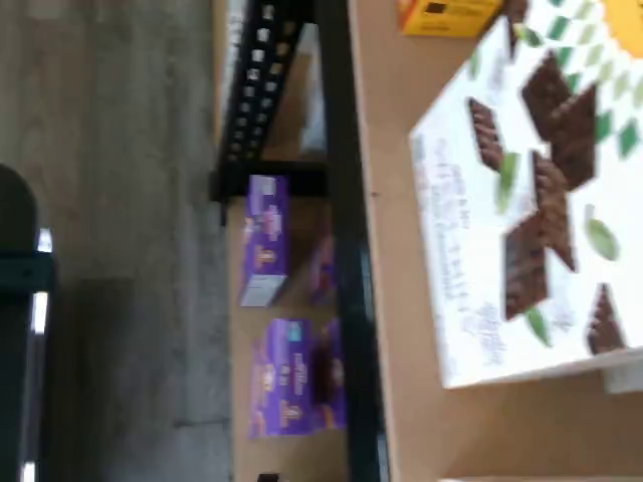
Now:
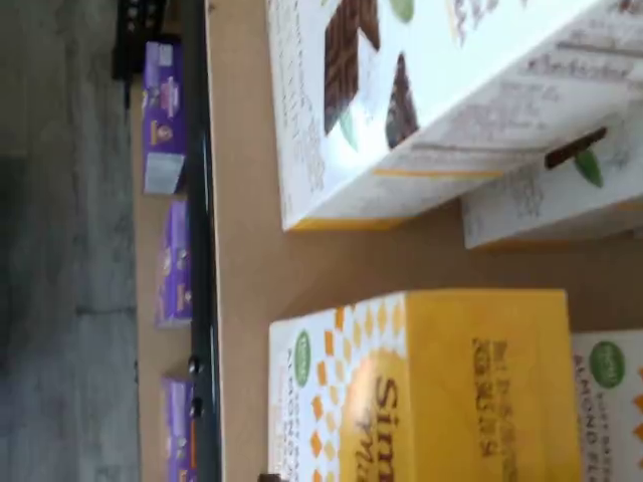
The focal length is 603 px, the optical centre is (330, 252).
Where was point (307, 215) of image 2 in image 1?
[479, 381]
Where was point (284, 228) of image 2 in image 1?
[446, 386]
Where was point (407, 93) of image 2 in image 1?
[613, 317]
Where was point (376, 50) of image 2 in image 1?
[571, 271]
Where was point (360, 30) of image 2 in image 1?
[549, 249]
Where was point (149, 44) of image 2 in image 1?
[253, 177]
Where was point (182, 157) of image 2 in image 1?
[284, 276]
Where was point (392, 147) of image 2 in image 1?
[594, 353]
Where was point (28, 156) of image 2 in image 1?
[135, 275]
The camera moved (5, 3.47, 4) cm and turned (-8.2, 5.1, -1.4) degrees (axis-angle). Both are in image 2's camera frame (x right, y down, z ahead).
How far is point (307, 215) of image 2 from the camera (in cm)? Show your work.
Same point in image 1: (479, 381)
Lens distortion: small
Corrected for the turn = (479, 381) rotated by (8.2, -5.1, 1.4) degrees = (419, 294)
Parallax in x = 419 − 307 = 112 px
Pixels from centre = 419 − 330 = 89 px
Depth = (focal length × move right − pixels from centre × move ahead) ÷ parallax = (603 × 5 − 89 × 4) ÷ 112 = (3015 − 356) ÷ 112 = 2659 ÷ 112 = 23.7 cm
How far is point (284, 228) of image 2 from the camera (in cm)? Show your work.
Same point in image 1: (446, 386)
Lens distortion: small
Corrected for the turn = (446, 386) rotated by (8.2, -5.1, 1.4) degrees = (387, 299)
Parallax in x = 387 − 284 = 103 px
Pixels from centre = 387 − 330 = 57 px
Depth = (focal length × move right − pixels from centre × move ahead) ÷ parallax = (603 × 5 − 57 × 4) ÷ 103 = (3015 − 228) ÷ 103 = 2787 ÷ 103 = 27.1 cm
